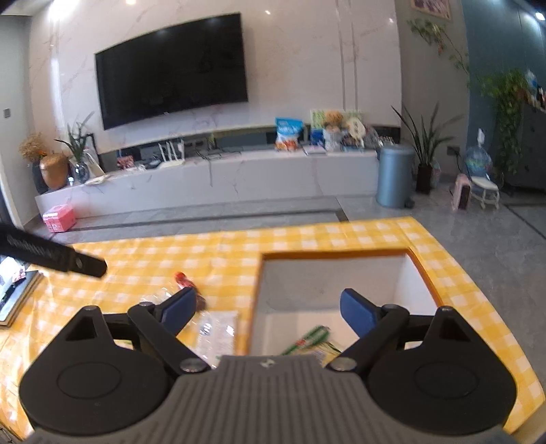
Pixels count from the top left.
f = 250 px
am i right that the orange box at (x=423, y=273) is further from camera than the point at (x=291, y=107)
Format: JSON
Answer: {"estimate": false}
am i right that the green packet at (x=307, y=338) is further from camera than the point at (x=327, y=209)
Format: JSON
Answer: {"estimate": false}
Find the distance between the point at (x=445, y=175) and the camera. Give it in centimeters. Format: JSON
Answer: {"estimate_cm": 187.3}
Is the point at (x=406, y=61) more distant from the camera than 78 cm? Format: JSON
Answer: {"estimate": true}
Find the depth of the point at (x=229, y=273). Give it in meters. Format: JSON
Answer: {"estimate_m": 0.475}
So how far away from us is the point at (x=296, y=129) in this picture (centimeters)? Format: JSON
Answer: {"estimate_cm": 172.1}
